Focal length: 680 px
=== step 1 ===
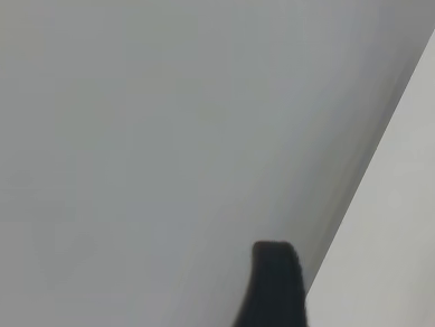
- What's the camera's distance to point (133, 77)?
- ~66.5 centimetres
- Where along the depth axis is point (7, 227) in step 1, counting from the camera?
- ~57.8 centimetres
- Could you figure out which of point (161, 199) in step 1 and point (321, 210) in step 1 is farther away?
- point (321, 210) in step 1
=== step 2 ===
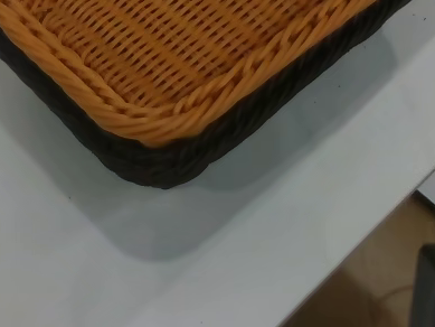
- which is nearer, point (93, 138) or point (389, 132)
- point (93, 138)
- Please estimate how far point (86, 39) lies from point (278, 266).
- ~18.2 centimetres
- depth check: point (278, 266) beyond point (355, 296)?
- no
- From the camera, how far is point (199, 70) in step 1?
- ~72.4 centimetres
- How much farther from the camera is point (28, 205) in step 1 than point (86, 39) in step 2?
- 17.2 centimetres
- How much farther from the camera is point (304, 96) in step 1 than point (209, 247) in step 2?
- 42.1 centimetres
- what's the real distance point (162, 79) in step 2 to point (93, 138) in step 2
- ~7.6 centimetres
